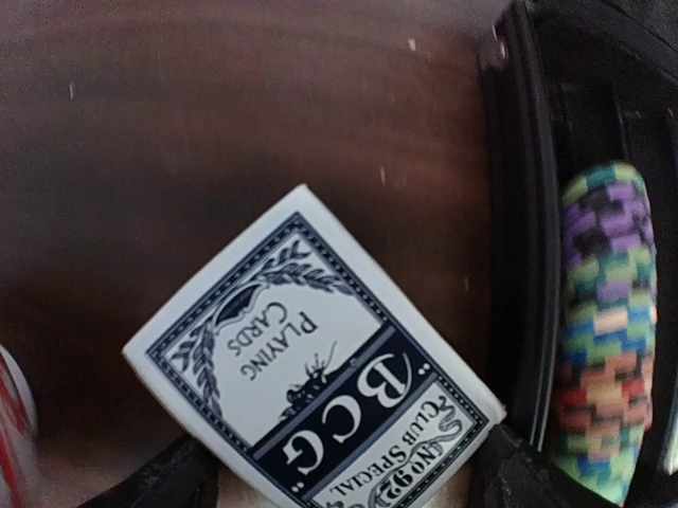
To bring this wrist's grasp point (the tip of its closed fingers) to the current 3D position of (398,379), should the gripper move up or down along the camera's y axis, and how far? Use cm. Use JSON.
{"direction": "up", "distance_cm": 2.4}

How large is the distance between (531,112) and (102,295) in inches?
5.70

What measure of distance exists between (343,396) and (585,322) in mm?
69

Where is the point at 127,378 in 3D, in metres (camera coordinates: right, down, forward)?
(-0.071, 0.037, 0.097)

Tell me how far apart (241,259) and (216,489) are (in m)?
0.07

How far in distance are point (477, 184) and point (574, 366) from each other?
68 millimetres

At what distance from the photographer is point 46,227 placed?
94 mm

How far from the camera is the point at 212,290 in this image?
0.08 metres

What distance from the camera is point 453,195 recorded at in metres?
0.12

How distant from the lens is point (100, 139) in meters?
0.10

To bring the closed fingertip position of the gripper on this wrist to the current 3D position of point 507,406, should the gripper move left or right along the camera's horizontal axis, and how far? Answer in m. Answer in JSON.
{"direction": "right", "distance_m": 0.046}

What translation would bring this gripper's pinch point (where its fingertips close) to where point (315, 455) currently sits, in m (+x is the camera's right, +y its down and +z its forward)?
(-0.009, -0.005, -0.013)

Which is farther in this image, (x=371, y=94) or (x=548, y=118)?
(x=371, y=94)

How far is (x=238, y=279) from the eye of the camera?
0.08 meters

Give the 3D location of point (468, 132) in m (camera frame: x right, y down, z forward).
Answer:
(0.043, -0.047, 0.117)

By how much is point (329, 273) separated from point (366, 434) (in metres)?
0.04

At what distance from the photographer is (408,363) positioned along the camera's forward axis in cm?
8.7

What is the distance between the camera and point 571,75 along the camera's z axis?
0.11 metres

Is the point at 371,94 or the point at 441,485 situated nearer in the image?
the point at 441,485

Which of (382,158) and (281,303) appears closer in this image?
(281,303)

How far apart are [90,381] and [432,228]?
127mm

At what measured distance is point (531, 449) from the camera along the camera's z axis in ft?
0.24

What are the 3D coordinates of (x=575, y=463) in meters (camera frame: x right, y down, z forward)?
(0.066, 0.058, 0.078)

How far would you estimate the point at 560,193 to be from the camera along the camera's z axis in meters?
0.09

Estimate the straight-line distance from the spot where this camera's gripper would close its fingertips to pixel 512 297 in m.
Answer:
0.07
